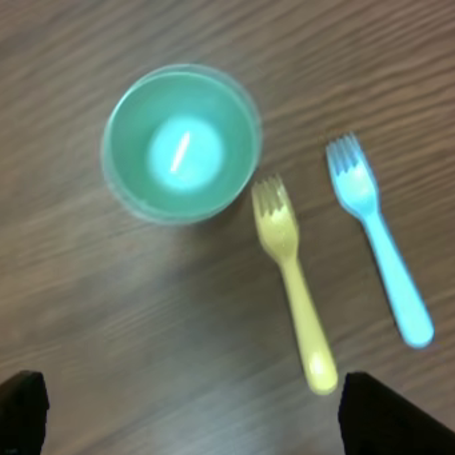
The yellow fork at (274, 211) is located 21.8 cm from the end effector's fingertips.
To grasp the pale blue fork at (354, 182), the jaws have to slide right.
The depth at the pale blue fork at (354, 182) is 28.9 cm.
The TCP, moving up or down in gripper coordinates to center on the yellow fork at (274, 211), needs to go 3.6 cm down.
